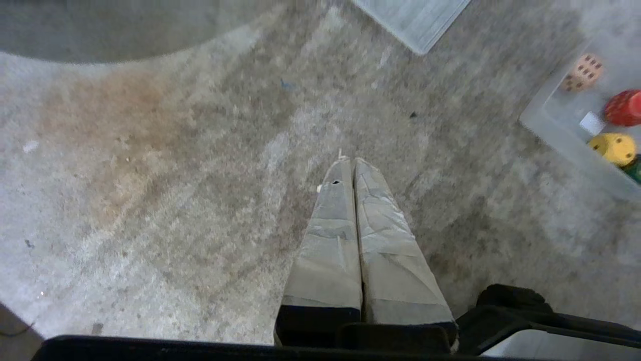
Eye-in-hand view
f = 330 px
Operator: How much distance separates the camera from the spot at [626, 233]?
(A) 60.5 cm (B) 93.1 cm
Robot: A
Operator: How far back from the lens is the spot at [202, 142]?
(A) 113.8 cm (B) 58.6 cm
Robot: B
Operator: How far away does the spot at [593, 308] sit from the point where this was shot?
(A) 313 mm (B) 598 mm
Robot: B
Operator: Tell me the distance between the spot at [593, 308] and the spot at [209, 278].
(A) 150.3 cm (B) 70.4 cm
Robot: B
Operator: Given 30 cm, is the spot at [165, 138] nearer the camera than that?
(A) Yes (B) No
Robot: B
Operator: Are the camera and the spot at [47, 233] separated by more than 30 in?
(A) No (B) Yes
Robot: A
